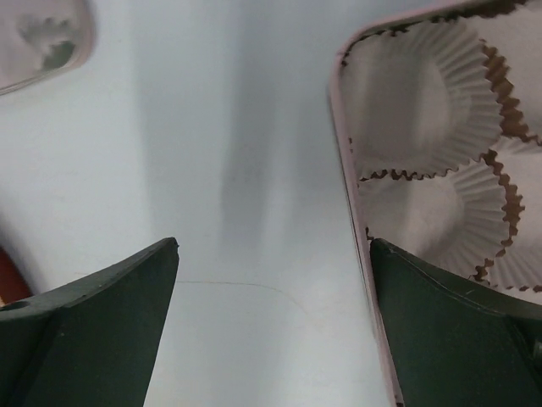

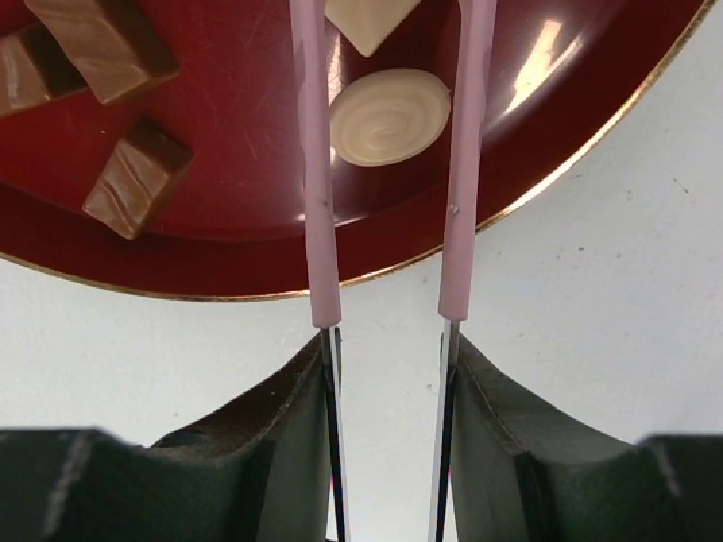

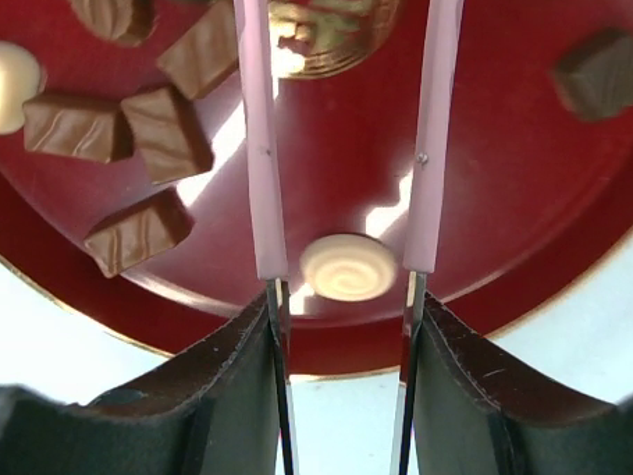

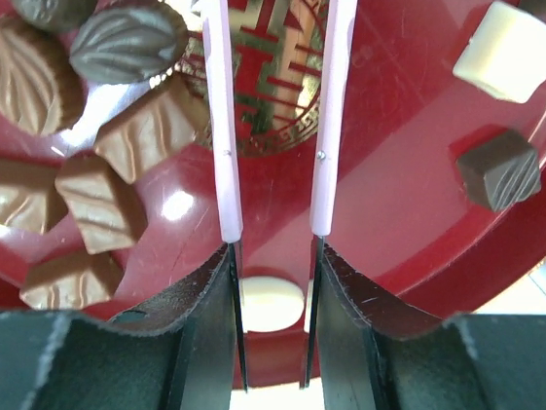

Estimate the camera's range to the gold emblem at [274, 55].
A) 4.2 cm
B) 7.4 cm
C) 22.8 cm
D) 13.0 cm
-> D)
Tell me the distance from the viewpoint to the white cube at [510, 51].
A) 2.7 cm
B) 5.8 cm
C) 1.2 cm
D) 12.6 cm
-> D)
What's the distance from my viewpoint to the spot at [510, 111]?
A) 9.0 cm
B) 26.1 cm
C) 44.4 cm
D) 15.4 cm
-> D)
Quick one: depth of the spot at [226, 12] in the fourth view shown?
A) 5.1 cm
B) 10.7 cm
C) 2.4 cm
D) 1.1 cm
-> B)
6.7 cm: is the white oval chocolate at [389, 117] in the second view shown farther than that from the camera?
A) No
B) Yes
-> B)
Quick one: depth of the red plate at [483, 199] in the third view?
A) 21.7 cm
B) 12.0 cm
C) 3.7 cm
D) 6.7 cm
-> A)
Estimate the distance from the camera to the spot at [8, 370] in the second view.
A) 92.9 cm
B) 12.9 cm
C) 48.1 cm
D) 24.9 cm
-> D)
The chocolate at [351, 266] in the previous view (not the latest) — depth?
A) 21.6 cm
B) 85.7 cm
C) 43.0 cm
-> A)
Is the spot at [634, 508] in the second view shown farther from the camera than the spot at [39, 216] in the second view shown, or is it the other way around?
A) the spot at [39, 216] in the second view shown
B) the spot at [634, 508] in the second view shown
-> A)
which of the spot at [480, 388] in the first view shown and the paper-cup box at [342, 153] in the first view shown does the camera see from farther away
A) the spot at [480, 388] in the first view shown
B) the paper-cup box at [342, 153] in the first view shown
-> B)
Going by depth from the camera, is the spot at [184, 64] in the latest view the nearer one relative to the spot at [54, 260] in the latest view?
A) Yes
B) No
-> A)
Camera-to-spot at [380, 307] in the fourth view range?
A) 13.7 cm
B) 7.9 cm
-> B)
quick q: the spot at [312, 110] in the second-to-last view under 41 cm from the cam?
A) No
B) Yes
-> B)
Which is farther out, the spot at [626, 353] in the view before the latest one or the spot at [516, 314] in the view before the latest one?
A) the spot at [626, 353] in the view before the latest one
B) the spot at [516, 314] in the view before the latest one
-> A)
